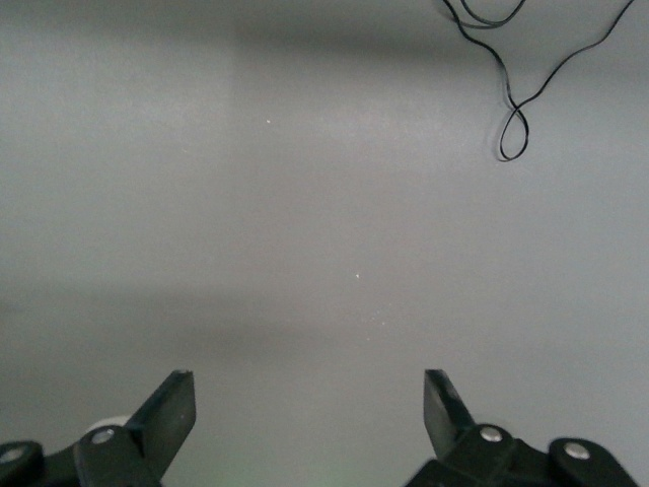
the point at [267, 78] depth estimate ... 54.4 cm
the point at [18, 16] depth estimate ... 52.5 cm
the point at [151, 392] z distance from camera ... 60.9 cm
